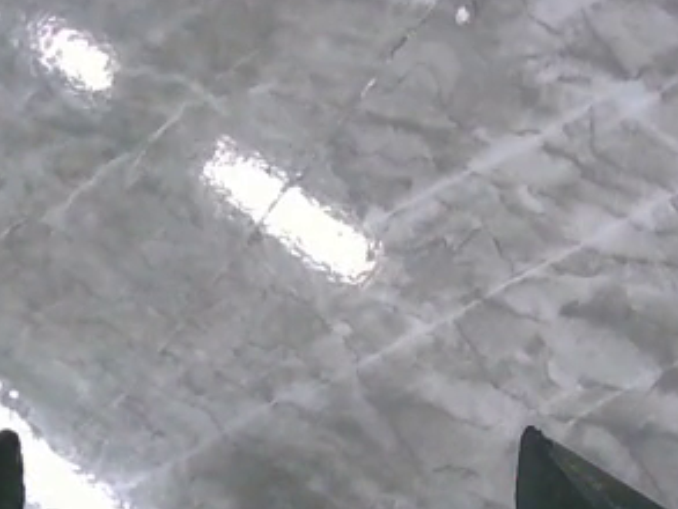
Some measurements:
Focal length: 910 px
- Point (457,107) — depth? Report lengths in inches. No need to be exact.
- The image puts point (457,107) at a depth of 9 inches.
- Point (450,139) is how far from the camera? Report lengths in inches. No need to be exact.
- The depth at point (450,139) is 9 inches.
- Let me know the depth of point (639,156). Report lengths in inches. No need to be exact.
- Along the camera's viewing axis, point (639,156) is 9 inches out.
